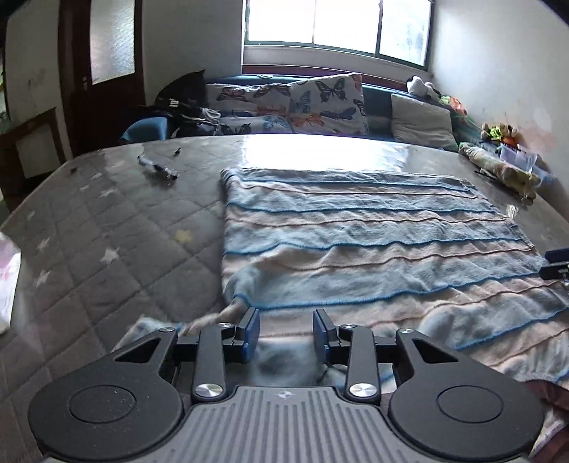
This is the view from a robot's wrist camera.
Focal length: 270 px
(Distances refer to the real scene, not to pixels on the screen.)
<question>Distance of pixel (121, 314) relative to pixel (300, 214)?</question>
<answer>0.20 m</answer>
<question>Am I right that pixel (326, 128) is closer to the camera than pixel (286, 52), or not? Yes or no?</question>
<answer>yes</answer>
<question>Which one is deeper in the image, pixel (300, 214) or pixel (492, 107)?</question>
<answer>pixel (492, 107)</answer>
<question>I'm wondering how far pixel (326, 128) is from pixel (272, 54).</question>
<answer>1.09 m</answer>
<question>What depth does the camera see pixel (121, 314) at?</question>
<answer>0.17 m</answer>
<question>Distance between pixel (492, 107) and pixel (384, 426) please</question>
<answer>2.51 m</answer>
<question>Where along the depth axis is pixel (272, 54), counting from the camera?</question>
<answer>1.93 m</answer>
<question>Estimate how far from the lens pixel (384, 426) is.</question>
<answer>0.05 m</answer>
